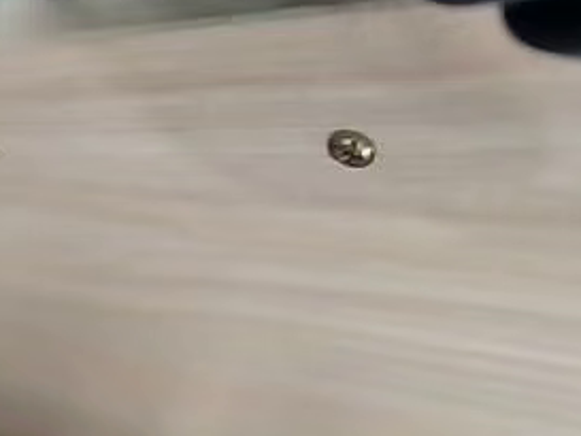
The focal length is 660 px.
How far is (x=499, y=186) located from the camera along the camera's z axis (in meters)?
0.130

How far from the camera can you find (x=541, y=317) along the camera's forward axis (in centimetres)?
16.2

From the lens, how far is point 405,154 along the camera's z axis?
12.7 centimetres

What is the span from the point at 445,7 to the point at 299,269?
0.096 m

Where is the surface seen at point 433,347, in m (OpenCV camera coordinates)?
(0.039, 0.036, 0.195)

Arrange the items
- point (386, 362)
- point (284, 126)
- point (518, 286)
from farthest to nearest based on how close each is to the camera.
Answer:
point (386, 362) → point (518, 286) → point (284, 126)

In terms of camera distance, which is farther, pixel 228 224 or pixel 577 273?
pixel 228 224

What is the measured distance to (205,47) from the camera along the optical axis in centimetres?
12.8

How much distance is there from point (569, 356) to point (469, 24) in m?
0.111

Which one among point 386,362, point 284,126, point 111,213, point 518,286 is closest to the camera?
point 284,126

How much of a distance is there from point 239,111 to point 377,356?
0.113 m

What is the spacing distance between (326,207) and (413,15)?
55 millimetres

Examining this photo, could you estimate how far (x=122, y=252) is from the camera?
0.654 feet

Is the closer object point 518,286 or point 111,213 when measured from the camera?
point 518,286

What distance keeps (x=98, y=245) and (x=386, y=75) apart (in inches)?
4.67

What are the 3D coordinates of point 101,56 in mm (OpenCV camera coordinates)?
(-38, -33, 134)

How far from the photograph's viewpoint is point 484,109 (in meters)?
0.114

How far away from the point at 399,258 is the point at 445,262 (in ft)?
0.034

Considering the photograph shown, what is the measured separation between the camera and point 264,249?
172mm

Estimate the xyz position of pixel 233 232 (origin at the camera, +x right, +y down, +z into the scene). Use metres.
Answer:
(-0.015, 0.004, 0.170)

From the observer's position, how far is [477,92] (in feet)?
0.361

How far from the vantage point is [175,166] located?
0.153 meters
